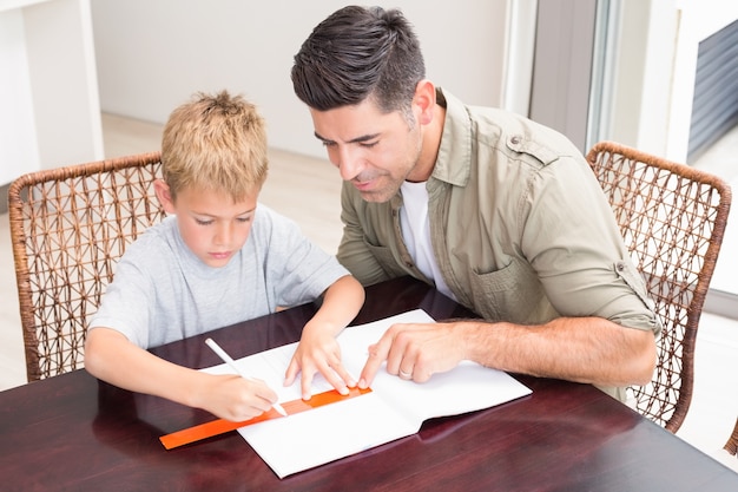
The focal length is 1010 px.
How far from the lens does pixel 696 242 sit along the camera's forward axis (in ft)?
5.87

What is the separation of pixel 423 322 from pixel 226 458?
16.5 inches

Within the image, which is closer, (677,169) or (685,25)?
(677,169)

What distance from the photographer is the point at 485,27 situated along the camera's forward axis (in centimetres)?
344

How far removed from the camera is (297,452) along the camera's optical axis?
1.23 metres

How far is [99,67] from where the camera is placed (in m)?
4.71

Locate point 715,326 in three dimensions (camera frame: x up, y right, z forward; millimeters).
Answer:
(-235, 1016, 2977)

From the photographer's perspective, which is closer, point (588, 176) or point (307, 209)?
point (588, 176)

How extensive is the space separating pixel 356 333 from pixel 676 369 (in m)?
1.35

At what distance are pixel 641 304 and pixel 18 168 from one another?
2.70 meters

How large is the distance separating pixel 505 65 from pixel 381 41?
1.79 meters

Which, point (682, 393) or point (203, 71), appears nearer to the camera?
point (682, 393)

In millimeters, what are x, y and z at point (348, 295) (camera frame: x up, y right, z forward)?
(-77, -32, 1586)

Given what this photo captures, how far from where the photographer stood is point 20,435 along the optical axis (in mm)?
1269

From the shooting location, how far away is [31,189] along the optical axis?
1688 millimetres

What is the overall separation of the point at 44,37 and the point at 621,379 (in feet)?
8.69

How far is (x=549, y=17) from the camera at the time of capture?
313 centimetres

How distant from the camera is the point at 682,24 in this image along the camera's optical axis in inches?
120

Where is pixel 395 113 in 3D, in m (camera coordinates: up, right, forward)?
(0.20, 0.04, 1.56)

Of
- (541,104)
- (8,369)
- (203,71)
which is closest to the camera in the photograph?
(8,369)

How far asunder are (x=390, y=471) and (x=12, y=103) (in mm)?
2775

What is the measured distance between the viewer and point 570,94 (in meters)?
3.19

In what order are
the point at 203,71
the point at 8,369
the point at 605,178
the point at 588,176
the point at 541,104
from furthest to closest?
the point at 203,71 > the point at 541,104 > the point at 8,369 > the point at 605,178 > the point at 588,176
